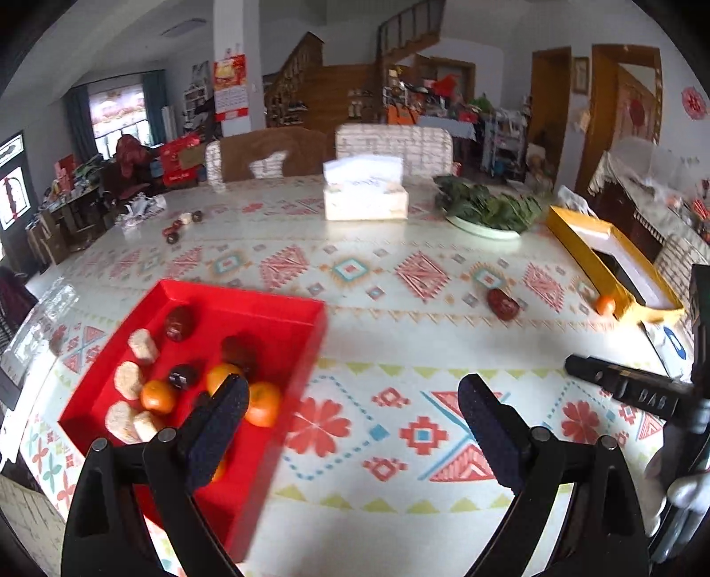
Question: From the camera's point of view, which is nearer: the yellow box near <572, 231> or the dark red fruit near <502, 303>?
Answer: dark red fruit

Question: Is the tissue box near <365, 199> farther from the camera than the red tray near <284, 310>? Return a boolean.
Answer: true

Question: distance camera pixel <424, 69>
Give it in cm.
Answer: 306.5

Question: Measured from the camera, is pixel <146, 158> farther than pixel <203, 393>? Return a boolean.
Answer: true

Question: At what distance from the camera does pixel <453, 377> appear in cm?
Answer: 22.6

